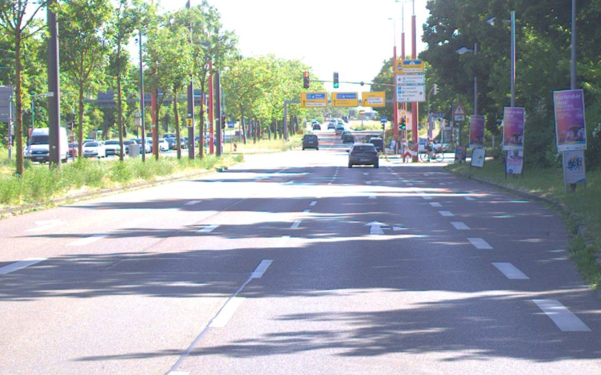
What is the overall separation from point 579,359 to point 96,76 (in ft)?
143

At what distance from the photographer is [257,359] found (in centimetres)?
1296

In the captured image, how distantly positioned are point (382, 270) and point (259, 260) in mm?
2280

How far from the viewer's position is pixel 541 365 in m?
12.7

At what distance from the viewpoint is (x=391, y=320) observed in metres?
15.8

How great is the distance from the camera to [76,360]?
1279 cm

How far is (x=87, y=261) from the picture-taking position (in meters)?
23.0

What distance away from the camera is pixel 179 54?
245 ft

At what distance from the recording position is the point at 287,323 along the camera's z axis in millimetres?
15728

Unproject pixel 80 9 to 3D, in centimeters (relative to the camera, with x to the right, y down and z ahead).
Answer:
(-546, -439, 4595)

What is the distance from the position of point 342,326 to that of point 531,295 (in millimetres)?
3732

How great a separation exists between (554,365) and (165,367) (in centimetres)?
266

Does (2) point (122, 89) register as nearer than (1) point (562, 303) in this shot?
No

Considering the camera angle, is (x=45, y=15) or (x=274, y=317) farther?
(x=45, y=15)

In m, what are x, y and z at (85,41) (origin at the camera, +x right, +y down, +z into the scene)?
(-6.35, -4.30, 54.75)

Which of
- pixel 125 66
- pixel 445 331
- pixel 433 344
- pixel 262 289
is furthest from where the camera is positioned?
pixel 125 66

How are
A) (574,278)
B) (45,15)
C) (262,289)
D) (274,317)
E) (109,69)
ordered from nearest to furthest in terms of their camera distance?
(274,317)
(262,289)
(574,278)
(45,15)
(109,69)

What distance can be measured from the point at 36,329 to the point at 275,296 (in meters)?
4.00

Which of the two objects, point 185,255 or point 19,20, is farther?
point 19,20

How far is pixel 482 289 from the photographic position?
63.0 ft

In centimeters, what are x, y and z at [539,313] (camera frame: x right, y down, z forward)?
(214, 113, 1651)

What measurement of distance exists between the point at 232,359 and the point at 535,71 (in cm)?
6308

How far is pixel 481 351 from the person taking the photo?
13.5 meters
